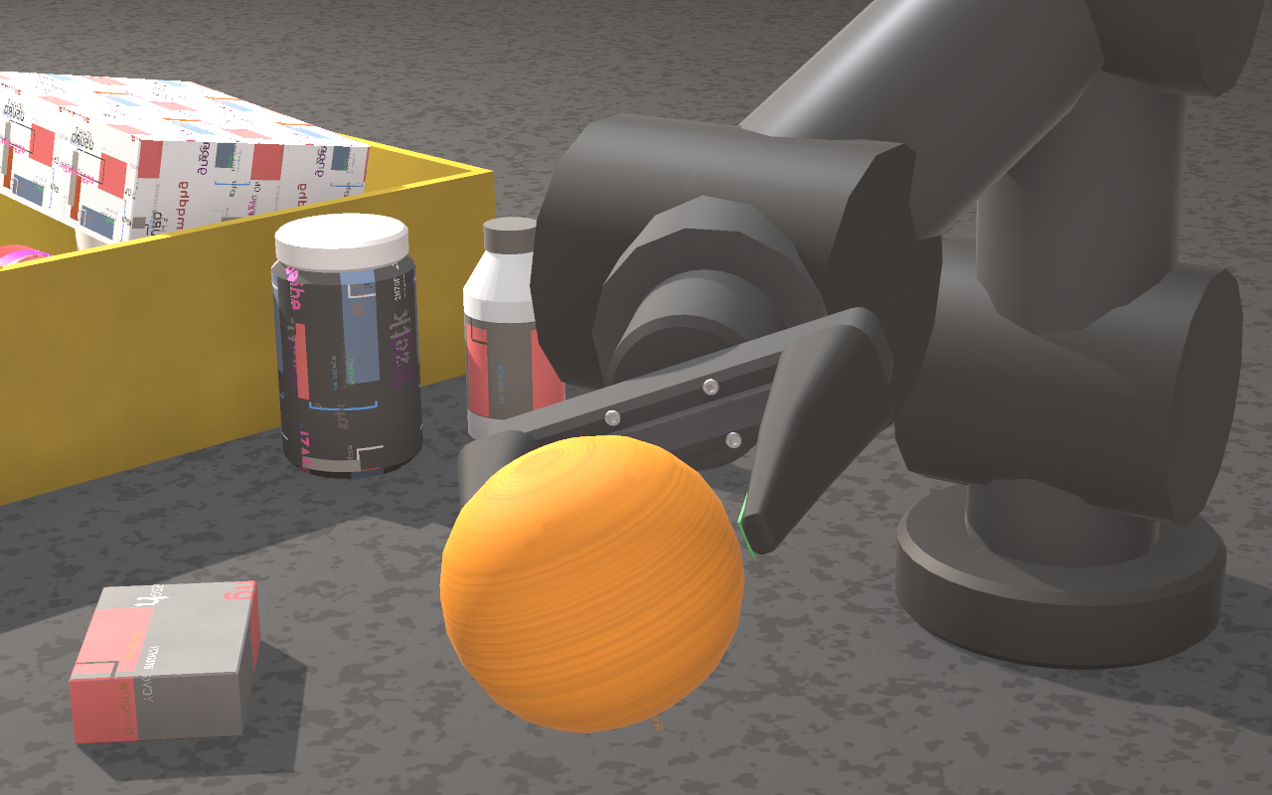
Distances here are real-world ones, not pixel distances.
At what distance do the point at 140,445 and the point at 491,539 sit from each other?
0.61 metres

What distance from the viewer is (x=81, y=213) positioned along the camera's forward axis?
3.713 ft

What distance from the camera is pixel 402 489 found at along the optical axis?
3.497ft

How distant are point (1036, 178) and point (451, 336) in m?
0.49

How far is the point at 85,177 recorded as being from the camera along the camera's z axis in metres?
1.13

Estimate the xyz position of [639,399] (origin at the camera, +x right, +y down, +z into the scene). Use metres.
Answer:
(0.001, 0.001, 0.655)

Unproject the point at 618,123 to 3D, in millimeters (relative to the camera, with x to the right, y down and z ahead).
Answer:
(-7, -104, 784)

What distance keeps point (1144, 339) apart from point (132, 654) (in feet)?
1.38

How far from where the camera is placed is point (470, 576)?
527 millimetres

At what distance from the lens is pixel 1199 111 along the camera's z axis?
6.538 ft

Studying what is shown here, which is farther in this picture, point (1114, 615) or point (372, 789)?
point (1114, 615)

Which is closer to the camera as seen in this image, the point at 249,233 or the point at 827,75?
the point at 827,75

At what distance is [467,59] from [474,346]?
1242 millimetres

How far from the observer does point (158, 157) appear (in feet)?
3.60

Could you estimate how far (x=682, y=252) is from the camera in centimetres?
70.9

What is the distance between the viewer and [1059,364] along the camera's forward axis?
0.84 meters

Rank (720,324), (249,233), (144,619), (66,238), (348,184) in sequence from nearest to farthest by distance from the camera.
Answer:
(720,324)
(144,619)
(249,233)
(348,184)
(66,238)
